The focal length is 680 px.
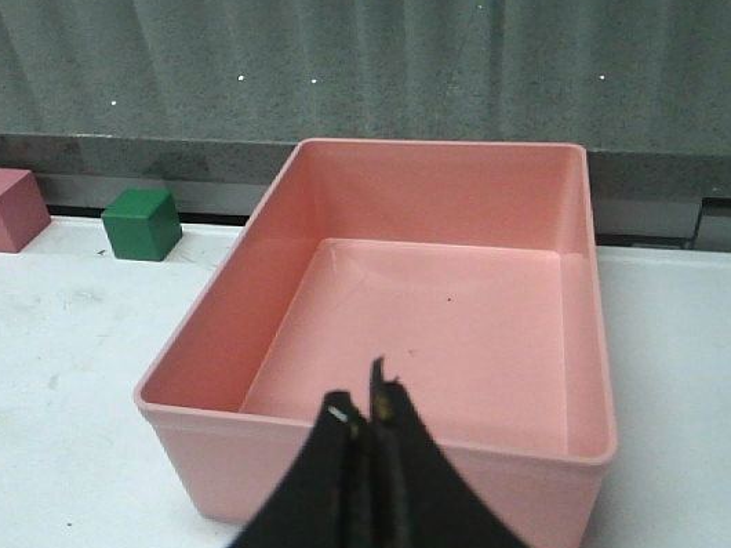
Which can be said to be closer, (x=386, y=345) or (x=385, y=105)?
(x=386, y=345)

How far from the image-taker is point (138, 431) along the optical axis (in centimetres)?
46.8

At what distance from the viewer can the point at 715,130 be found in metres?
0.57

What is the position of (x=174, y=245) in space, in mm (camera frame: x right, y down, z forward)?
(-184, -28, 651)

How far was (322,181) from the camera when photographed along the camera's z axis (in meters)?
0.60

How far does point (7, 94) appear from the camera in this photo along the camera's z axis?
75.6 cm

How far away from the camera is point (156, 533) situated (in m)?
0.40

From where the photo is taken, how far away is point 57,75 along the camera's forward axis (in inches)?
31.42

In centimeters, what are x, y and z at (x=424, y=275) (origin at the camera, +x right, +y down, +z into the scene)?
(5.0, 0.1, 58.1)

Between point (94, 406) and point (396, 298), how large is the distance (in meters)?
0.24

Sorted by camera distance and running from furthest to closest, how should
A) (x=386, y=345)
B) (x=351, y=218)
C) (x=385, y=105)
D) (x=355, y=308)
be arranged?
(x=385, y=105)
(x=351, y=218)
(x=355, y=308)
(x=386, y=345)

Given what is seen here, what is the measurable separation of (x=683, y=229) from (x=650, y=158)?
0.272 ft

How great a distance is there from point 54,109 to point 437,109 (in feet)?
1.32

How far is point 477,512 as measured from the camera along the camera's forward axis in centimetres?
7.8

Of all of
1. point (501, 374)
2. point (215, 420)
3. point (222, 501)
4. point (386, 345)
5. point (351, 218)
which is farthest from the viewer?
point (351, 218)

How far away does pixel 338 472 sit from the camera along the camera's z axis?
0.284 feet

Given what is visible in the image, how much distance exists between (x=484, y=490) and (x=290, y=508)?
27.1cm

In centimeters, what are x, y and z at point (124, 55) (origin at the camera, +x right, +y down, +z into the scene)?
(-30.2, -27.3, 84.5)

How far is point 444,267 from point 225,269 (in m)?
0.22

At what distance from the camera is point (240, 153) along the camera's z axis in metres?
0.62

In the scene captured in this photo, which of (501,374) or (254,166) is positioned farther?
(254,166)

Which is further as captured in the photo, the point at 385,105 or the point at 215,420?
the point at 385,105

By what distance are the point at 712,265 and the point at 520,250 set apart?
0.15 m
